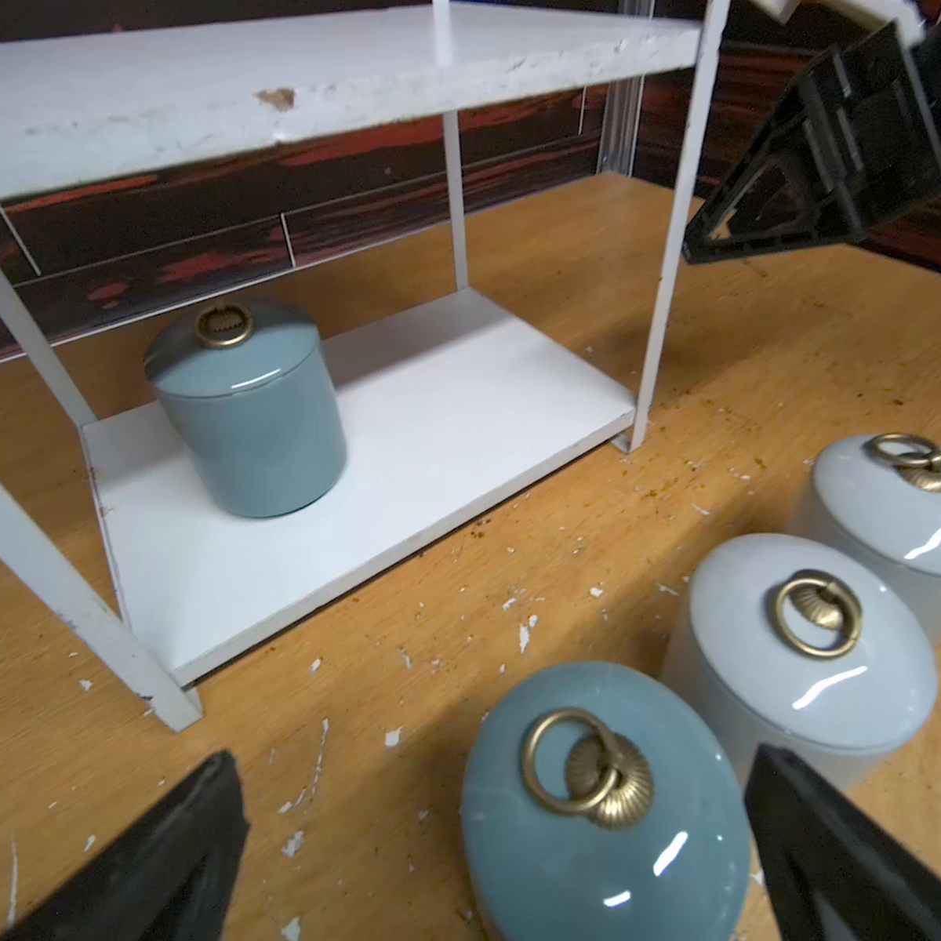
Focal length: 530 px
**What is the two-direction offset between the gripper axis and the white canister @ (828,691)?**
0.098 meters right, then 0.033 meters down

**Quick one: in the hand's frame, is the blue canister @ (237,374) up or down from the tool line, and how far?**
0.025 meters up

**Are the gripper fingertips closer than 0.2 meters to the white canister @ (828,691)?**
yes

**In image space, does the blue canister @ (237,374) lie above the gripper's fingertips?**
yes

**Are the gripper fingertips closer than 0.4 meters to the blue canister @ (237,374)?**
yes

